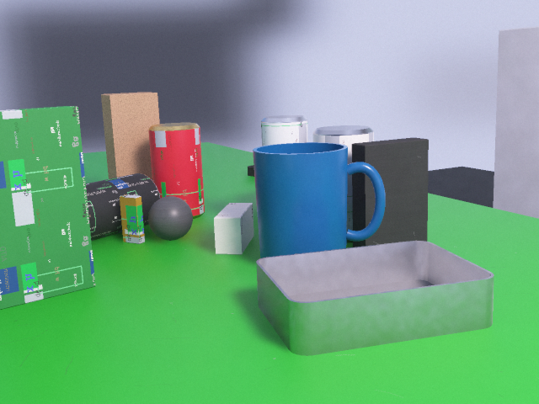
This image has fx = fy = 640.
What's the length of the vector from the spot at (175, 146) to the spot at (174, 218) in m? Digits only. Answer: 0.132
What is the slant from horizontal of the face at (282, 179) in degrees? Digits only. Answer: 89
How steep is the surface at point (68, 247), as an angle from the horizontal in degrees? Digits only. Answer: 90
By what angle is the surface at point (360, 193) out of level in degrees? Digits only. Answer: 90
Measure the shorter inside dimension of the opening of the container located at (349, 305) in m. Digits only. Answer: 0.108
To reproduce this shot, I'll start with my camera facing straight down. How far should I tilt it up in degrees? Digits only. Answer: 78
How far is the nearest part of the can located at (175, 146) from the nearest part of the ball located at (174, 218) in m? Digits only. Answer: 0.065
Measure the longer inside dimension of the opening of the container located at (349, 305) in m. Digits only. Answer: 0.150
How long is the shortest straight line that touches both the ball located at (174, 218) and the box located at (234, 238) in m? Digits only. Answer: 0.040
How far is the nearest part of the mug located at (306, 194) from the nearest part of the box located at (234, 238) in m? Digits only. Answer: 0.027
